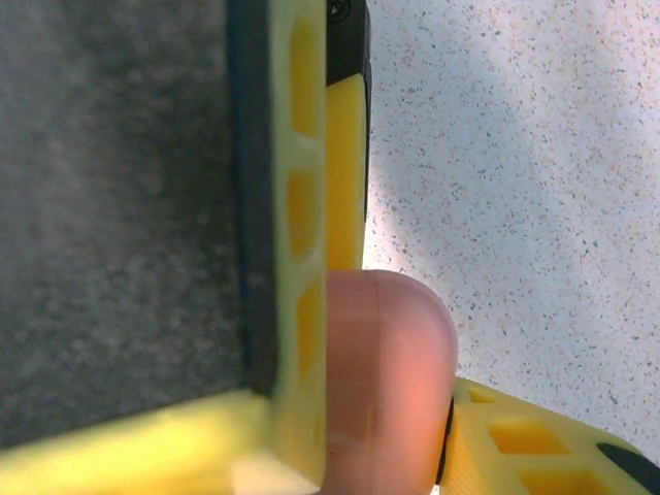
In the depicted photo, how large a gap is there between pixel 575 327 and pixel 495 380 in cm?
7.0

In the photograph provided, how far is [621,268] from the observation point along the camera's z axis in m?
0.288

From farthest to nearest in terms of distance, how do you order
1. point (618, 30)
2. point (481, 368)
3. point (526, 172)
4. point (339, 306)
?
point (618, 30) → point (526, 172) → point (481, 368) → point (339, 306)

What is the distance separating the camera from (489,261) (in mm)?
274

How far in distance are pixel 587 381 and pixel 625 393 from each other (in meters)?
0.030

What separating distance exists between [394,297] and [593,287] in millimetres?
280

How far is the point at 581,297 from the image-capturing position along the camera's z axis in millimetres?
281

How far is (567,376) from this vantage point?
0.894 ft

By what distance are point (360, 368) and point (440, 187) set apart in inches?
9.13

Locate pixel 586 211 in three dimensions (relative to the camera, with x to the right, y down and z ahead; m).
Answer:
(0.184, -0.029, 0.289)

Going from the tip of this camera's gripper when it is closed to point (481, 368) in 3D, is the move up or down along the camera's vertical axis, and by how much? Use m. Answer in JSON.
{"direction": "down", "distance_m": 0.042}

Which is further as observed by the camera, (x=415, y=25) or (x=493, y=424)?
(x=415, y=25)

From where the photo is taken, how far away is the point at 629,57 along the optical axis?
0.310 metres

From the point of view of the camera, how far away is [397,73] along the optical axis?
11.04 inches

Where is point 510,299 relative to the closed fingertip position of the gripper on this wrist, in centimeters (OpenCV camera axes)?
(12.0, -0.2, 18.0)

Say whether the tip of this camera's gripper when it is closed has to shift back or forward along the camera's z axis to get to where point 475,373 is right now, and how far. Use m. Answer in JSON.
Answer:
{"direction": "forward", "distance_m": 0.170}

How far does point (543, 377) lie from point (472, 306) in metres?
0.069

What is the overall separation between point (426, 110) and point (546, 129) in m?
0.092

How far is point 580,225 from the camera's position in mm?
287

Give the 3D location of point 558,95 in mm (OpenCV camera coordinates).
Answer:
(169, -116, 297)

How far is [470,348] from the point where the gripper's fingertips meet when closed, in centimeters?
19.7

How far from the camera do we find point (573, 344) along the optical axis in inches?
10.86

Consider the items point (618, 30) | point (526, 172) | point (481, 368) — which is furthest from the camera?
point (618, 30)

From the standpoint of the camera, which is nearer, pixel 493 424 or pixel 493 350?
pixel 493 424

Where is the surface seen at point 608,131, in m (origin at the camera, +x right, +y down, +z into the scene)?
(0.208, -0.090, 0.300)

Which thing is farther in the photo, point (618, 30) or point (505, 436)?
point (618, 30)

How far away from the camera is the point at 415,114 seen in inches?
10.97
